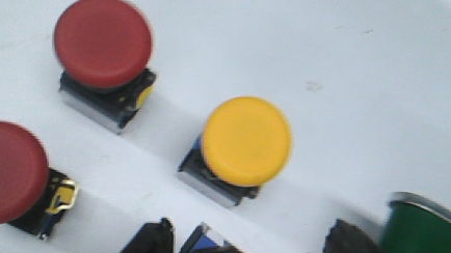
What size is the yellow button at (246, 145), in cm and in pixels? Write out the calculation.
True size ~ 3.7 cm
Opposite edges: (246, 96), (246, 186)
Size in pixels = 186 - 96 = 90 px
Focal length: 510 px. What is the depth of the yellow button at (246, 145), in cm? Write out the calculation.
Distance = focal length * true size / size in pixels = 510 * 3.7 / 90 = 21.0 cm
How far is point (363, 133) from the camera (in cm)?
30.8
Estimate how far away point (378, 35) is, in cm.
32.6
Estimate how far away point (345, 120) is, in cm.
30.7
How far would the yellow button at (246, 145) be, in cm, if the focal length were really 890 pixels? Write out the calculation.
Distance = focal length * true size / size in pixels = 890 * 3.7 / 90 = 36.6 cm
